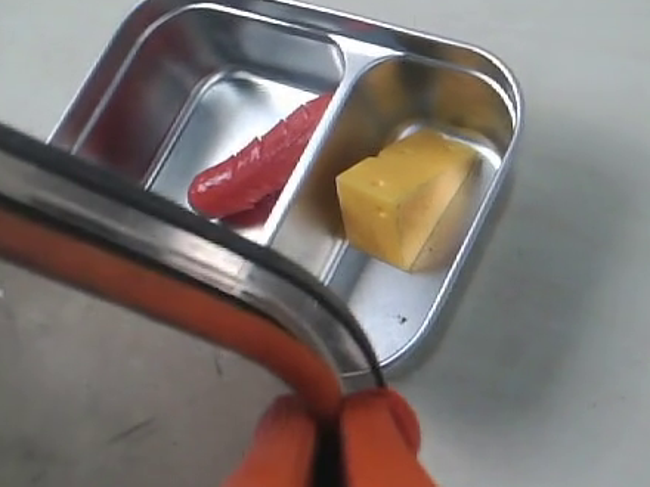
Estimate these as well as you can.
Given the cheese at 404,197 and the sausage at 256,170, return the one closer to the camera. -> cheese
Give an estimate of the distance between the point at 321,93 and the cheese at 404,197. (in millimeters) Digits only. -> 103
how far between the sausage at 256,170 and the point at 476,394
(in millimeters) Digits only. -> 149
